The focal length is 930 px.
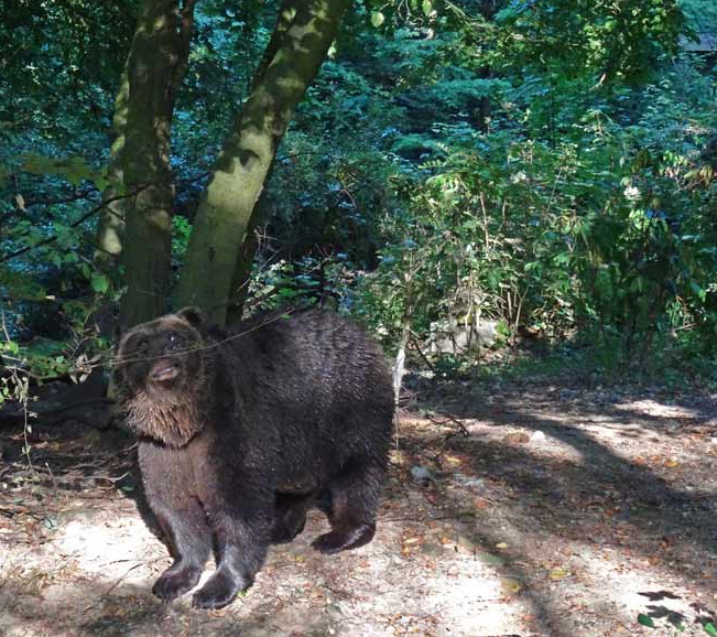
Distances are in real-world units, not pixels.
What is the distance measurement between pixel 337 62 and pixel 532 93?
4.96 m

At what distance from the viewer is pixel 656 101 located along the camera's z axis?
20.8 m

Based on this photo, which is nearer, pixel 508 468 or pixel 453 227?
pixel 508 468

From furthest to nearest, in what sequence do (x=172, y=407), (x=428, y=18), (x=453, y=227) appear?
1. (x=453, y=227)
2. (x=428, y=18)
3. (x=172, y=407)

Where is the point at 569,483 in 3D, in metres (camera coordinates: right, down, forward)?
(1.47, 1.15, 6.51)

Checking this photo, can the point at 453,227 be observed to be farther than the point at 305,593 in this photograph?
Yes

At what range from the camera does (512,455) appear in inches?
274

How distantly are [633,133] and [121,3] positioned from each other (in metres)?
9.49

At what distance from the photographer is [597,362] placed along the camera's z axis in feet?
34.6

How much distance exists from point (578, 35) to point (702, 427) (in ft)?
13.0

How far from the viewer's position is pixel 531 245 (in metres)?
10.9

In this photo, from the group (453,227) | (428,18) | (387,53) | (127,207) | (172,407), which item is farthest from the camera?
(387,53)

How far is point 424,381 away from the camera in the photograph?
10.3 m

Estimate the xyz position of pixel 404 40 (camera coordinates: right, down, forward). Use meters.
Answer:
(1.15, -6.94, 23.57)

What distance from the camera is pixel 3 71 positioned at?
9201 millimetres

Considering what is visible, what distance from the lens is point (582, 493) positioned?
20.9 ft

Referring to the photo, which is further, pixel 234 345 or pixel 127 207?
pixel 127 207

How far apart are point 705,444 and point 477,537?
8.65 feet

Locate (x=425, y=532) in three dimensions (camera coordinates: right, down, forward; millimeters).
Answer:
(415, 1324, 5755)

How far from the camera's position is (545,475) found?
6622 mm

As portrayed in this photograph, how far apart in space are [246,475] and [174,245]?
9.77 meters

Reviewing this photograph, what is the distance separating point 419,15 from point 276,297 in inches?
124

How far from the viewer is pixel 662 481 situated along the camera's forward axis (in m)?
6.61
